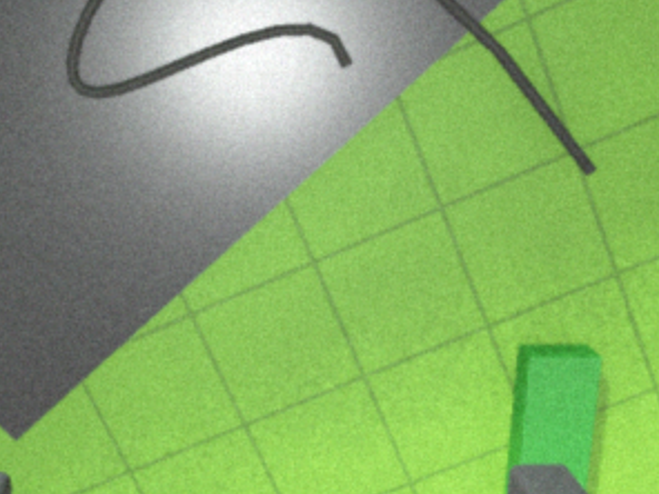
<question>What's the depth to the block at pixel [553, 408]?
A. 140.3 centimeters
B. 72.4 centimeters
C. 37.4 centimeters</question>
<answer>C</answer>
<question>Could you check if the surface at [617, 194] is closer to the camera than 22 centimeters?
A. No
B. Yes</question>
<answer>A</answer>
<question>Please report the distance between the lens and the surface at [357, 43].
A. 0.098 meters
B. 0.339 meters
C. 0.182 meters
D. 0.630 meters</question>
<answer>B</answer>
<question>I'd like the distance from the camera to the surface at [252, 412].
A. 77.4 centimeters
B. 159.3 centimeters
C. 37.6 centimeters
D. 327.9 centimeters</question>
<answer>C</answer>
